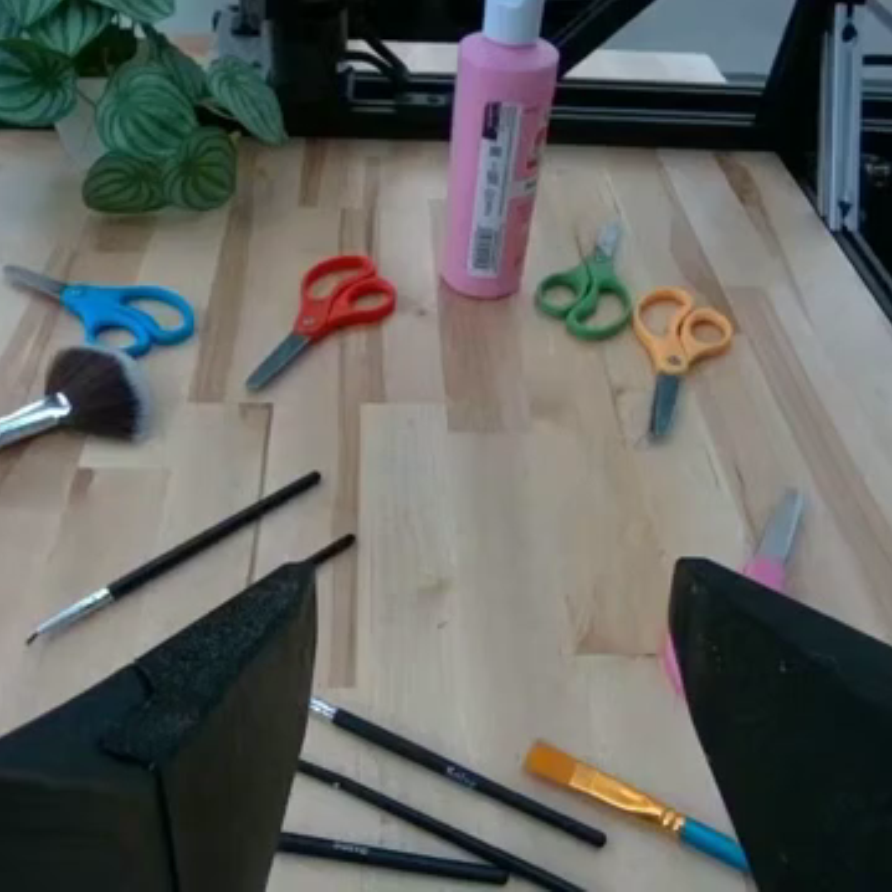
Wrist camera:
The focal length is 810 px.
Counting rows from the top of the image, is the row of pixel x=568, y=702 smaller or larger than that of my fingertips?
larger
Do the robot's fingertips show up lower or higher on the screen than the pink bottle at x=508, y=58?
lower
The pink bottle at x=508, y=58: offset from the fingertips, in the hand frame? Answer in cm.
right 2.8 centimetres; up 10.1 centimetres; forward 32.7 centimetres
